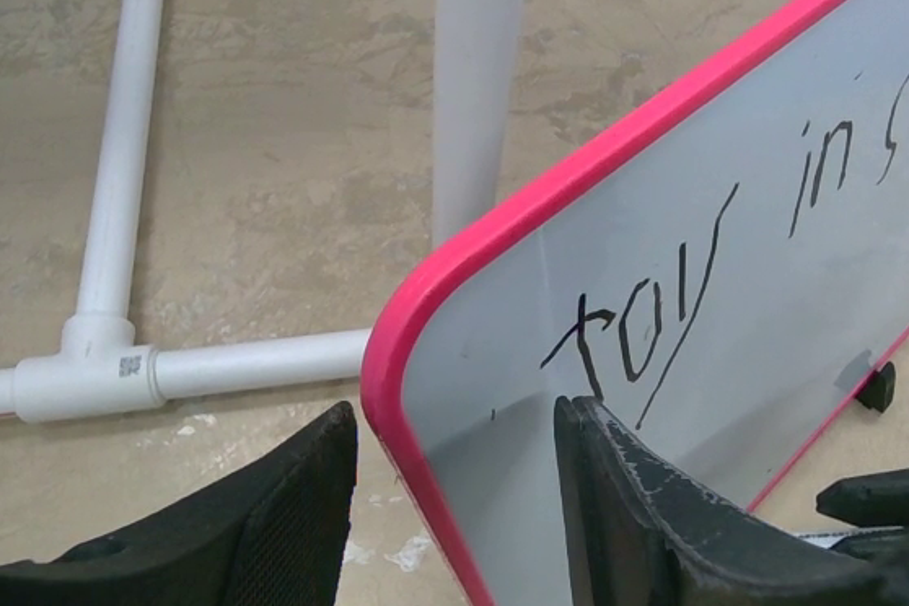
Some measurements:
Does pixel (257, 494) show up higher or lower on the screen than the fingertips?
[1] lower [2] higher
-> [1]
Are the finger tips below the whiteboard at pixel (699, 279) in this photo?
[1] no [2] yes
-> [2]
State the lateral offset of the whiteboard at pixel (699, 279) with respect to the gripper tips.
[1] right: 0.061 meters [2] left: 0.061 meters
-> [1]
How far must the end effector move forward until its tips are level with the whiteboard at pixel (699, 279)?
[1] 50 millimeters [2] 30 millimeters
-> [1]
